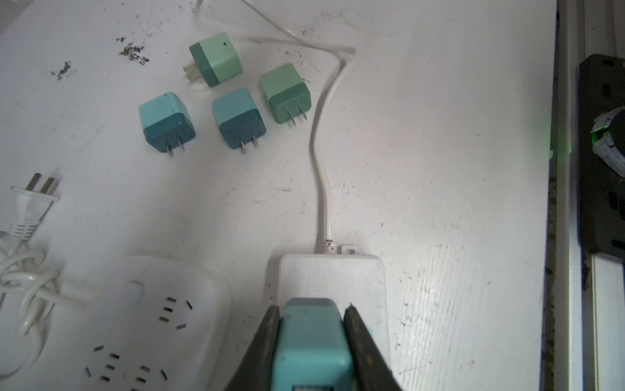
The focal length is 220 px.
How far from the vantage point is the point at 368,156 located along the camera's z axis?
22.0 centimetres

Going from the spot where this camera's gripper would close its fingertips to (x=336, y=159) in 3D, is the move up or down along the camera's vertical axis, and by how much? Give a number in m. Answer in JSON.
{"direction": "up", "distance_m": 0.080}

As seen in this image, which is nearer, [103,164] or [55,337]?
[55,337]

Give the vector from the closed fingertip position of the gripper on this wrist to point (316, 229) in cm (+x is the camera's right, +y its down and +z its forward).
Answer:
(0.6, -1.8, 10.8)

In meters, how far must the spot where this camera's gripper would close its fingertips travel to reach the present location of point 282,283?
0.071

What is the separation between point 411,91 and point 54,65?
1.489 ft

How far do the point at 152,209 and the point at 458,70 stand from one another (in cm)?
35.4

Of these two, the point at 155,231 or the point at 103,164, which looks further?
the point at 103,164

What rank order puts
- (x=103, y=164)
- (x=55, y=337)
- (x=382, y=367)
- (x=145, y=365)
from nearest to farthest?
1. (x=382, y=367)
2. (x=145, y=365)
3. (x=55, y=337)
4. (x=103, y=164)

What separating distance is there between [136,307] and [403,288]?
20.7cm

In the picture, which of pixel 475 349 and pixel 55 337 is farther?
pixel 55 337

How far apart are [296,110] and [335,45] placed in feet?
0.336

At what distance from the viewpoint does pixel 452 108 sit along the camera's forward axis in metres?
0.231

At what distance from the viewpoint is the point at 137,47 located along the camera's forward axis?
28.9cm

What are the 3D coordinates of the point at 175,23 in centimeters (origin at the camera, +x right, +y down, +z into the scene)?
(-18.4, -21.1, 29.7)

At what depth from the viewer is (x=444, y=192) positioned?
20.5cm

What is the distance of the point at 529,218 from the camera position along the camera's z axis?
194 mm

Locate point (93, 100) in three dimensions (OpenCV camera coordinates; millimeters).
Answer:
(-264, -102, 266)

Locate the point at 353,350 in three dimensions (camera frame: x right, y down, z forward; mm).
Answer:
(14, 48, 71)

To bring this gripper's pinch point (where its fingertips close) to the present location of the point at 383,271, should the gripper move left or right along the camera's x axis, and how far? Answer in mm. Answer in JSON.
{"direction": "right", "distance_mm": 53}

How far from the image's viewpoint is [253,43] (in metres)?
0.278

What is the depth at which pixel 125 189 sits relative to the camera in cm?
22.7

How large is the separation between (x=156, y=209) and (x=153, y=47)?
0.694 feet

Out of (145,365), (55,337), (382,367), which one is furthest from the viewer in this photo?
(55,337)

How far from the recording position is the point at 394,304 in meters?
0.180

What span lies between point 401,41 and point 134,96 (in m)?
0.327

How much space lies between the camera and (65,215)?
8.75 inches
